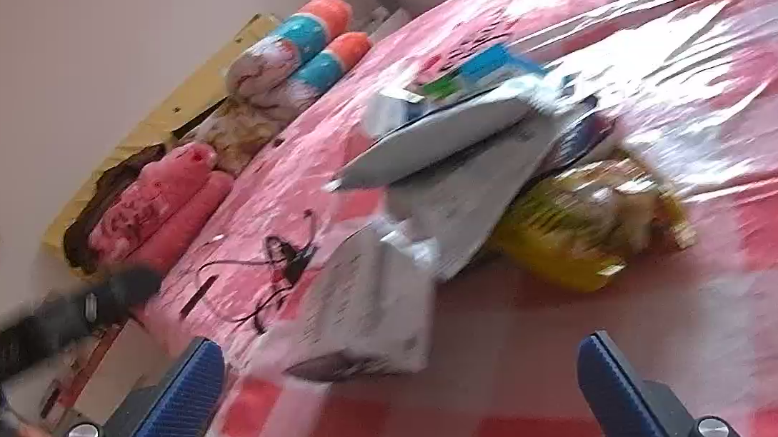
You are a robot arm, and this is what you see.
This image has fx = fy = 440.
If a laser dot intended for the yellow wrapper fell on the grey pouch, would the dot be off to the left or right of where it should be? Left.
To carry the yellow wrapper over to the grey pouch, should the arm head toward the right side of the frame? No.
